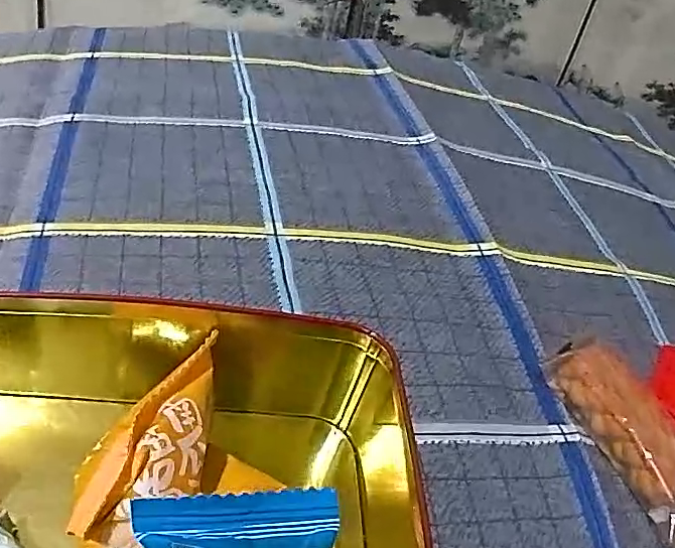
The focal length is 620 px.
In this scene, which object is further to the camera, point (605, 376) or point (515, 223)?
point (515, 223)

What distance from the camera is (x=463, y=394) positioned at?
23.6 centimetres

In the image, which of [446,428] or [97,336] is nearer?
[97,336]

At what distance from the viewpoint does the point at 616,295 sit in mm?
324

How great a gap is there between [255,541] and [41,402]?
10.9 centimetres

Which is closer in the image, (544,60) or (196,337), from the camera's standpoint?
(196,337)

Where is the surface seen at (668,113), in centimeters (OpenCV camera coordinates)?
(79.3, -43.6, 132.4)

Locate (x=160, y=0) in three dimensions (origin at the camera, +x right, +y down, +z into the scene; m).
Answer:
(-0.259, -0.458, 0.912)

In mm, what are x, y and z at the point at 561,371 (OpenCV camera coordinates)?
(93, 36, 244)

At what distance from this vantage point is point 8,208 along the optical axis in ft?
0.859

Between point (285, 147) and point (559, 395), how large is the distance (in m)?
0.198

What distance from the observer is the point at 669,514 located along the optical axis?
0.670ft

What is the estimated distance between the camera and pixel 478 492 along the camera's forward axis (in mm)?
204

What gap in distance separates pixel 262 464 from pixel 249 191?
15.6 cm

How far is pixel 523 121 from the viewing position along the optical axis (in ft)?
1.584

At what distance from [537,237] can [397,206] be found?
84mm

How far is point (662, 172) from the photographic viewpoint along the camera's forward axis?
0.511 m

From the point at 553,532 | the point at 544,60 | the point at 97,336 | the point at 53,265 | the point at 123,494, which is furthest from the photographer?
the point at 544,60

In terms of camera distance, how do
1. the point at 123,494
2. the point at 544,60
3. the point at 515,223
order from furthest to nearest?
the point at 544,60 > the point at 515,223 > the point at 123,494

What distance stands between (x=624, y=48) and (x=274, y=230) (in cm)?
121.7

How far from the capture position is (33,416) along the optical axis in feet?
0.587

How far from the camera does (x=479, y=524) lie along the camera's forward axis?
0.194 metres

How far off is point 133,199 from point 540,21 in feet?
3.491
